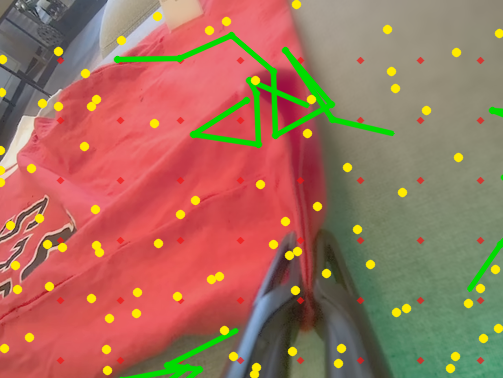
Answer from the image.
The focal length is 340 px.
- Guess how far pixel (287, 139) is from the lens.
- 114 mm
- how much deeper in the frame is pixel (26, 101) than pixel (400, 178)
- 2353 mm
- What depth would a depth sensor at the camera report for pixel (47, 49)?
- 2407 mm
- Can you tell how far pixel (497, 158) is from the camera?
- 89 mm
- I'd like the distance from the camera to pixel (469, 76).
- 102 mm
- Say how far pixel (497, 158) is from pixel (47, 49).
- 2866 mm
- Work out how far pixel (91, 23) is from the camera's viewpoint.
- 2339 mm
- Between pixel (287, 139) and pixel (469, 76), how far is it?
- 65 mm
